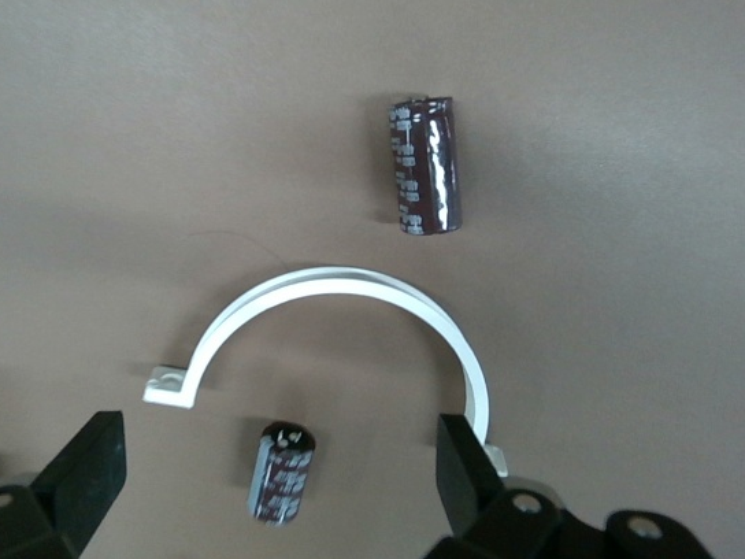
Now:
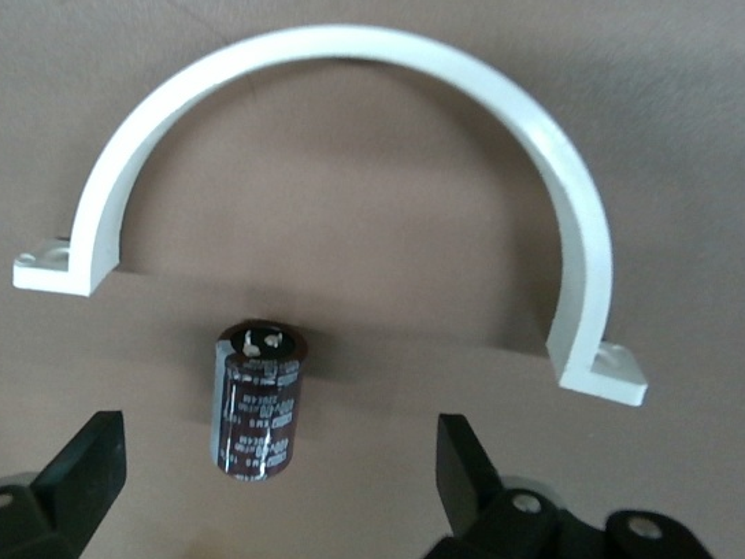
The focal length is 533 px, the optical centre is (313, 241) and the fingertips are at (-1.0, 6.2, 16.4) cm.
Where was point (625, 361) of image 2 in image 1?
[496, 457]
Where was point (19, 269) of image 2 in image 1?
[150, 389]
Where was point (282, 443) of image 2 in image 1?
[296, 501]
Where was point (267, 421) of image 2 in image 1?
[290, 487]
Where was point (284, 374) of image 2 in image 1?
[303, 459]
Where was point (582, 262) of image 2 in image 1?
[473, 400]
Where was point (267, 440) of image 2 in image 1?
[288, 499]
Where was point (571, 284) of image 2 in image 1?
[468, 410]
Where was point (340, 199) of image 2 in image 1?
[342, 359]
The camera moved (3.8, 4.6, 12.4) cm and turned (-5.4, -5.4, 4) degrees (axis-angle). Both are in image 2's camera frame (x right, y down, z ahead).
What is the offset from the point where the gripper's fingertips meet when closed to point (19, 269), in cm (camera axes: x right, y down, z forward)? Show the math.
Same point in image 1: (150, 389)
Lens distortion: small
With the camera's turn undone = (150, 389) rotated by (5.4, 5.4, -4) degrees = (215, 342)
Disparity in x = 215 - 19 = 196 px
Pixels from centre = 215 - 313 = -98 px
Depth = (focal length × move right - pixels from centre × move ahead) / disparity = (533 × 3.8 - (-98) × 12.4) / 196 = (2025.4 - (-1215.2)) / 196 = 3240.6 / 196 = 16.5 cm
Right of the camera = (x - centre x) × depth / focal length = (19 - 313) × 16.5 / 533 = -9.1 cm
Down from the camera = (y - centre y) × depth / focal length = (269 - 241) × 16.5 / 533 = 0.9 cm
From the fingertips = (right, down, depth) - fingertips = (-9.1, 0.9, 16.5) - (-1.0, 6.2, 16.4) = (-8.1, -5.3, 0.1) cm
Would closing now pinch that exact spot? no
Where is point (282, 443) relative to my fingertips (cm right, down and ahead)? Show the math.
Same point in image 1: (296, 501)
Lens distortion: small
With the camera's turn undone = (296, 501) rotated by (5.4, 5.4, -4) degrees = (362, 441)
Disparity in x = 362 - 282 = 80 px
Pixels from centre = 362 - 313 = 49 px
Depth = (focal length × move right - pixels from centre × move ahead) / disparity = (533 × 3.8 - 49 × 12.4) / 80 = (2025.4 - 607.6) / 80 = 1417.8 / 80 = 17.7 cm
Right of the camera = (x - centre x) × depth / focal length = (282 - 313) × 17.7 / 533 = -1.0 cm
Down from the camera = (y - centre y) × depth / focal length = (443 - 241) × 17.7 / 533 = 6.7 cm
From the fingertips = (right, down, depth) - fingertips = (-1.0, 6.7, 17.7) - (-1.0, 6.2, 16.4) = (0.0, 0.5, 1.3) cm
Would closing now pinch that exact spot? maybe
